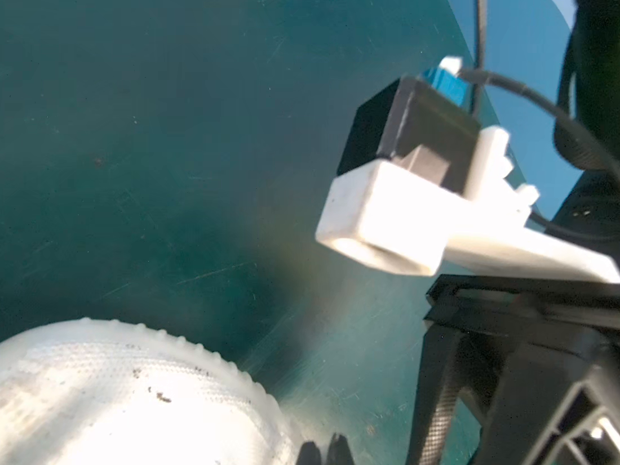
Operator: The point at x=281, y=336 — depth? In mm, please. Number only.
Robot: 194
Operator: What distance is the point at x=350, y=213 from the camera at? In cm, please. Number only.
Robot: 9.5
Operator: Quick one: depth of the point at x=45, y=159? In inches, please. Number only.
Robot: 5.6
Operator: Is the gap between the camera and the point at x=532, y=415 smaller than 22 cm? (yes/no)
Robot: yes
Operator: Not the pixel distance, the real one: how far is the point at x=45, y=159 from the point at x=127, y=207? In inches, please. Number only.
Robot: 1.2
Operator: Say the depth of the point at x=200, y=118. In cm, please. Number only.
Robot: 19.0
